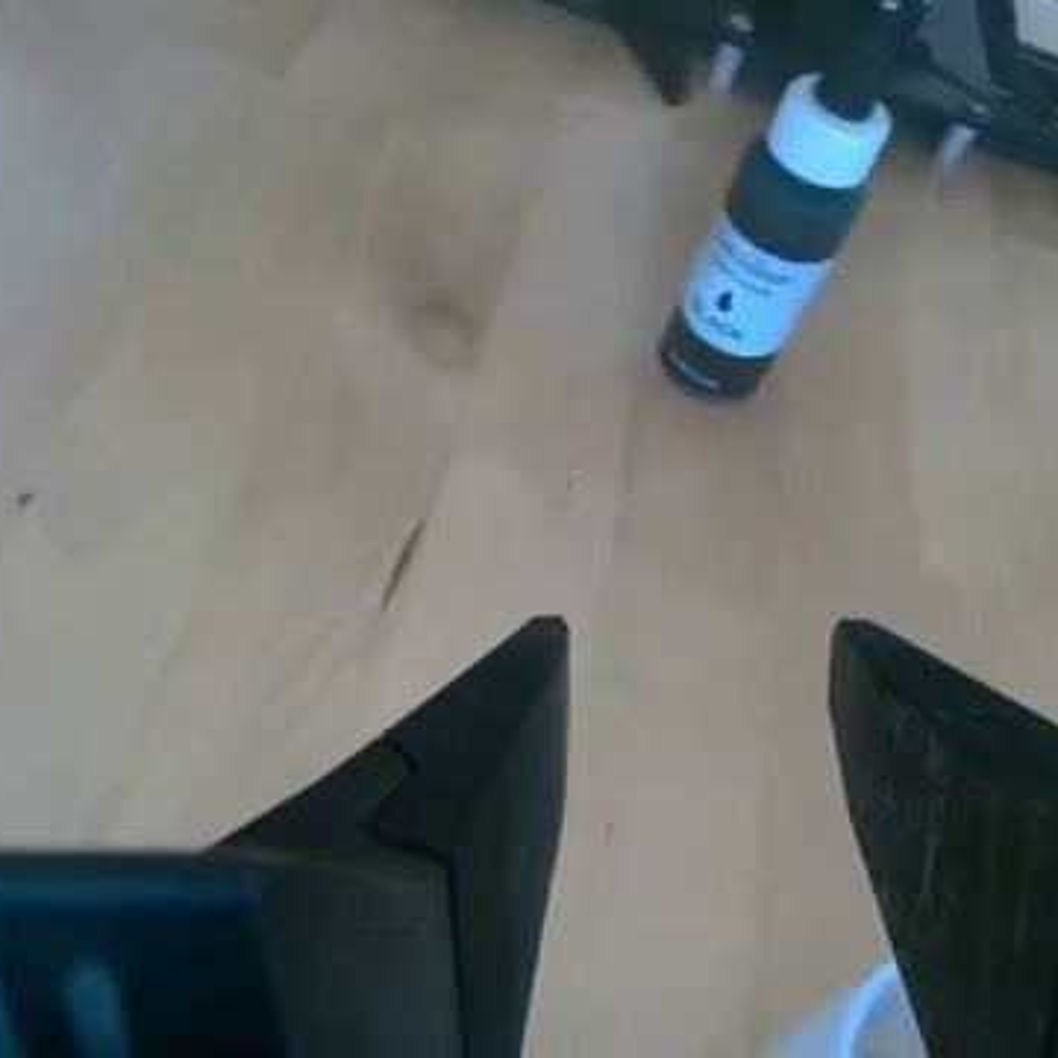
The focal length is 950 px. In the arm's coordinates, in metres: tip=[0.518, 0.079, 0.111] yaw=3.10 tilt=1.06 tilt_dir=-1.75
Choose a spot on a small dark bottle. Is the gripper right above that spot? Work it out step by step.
Small dark bottle: pixel (800, 186)
Going straight down, the gripper lands at: (527, 958)
Error right in the picture ≈ 0.041 m
Error up in the picture ≈ 0.159 m
Picture right, in the arm's axes = (cos(yaw), sin(yaw)) = (cos(3.10), sin(3.10)) = (-0.999, 0.042)
Picture up, in the arm's axes = (-sin(yaw), cos(yaw)) = (-0.042, -0.999)
Move = error right * picture right + error up * picture up = 0.041 * (-0.999, 0.042) + 0.159 * (-0.042, -0.999) = (-0.048, -0.157) m
Target = tip + move = (0.518, 0.079) + (-0.048, -0.157) = (0.470, -0.078) m
Length of the move = sqrt((-0.048)^2 + (-0.157)^2) = 0.164 m
Lined up (within 0.02 m)? 0.164 >= 0.02, so no
